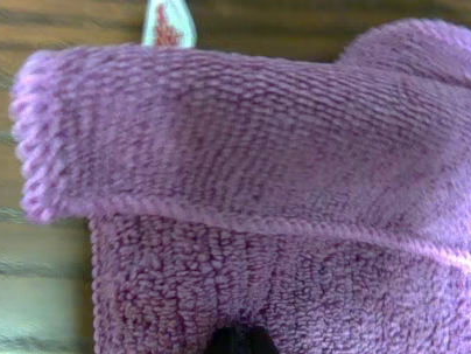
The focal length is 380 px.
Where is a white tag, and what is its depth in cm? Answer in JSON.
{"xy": [168, 21], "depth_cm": 8.4}
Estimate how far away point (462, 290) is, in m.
0.10
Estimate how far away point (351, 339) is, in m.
0.09
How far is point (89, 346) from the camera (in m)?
0.09
